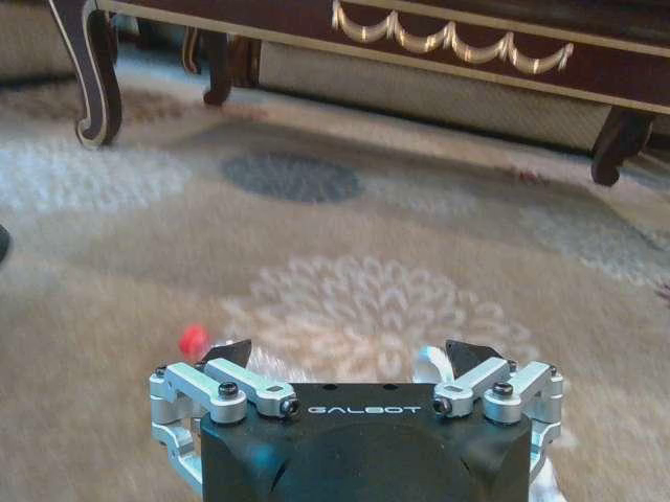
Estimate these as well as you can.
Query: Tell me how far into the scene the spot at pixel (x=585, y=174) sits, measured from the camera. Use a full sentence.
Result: The spot at pixel (x=585, y=174) is at a depth of 163.2 centimeters.
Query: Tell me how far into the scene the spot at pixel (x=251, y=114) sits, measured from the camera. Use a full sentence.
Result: The spot at pixel (x=251, y=114) is at a depth of 158.6 centimeters.
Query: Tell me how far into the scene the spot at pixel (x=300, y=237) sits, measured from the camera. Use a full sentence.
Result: The spot at pixel (x=300, y=237) is at a depth of 75.7 centimeters.
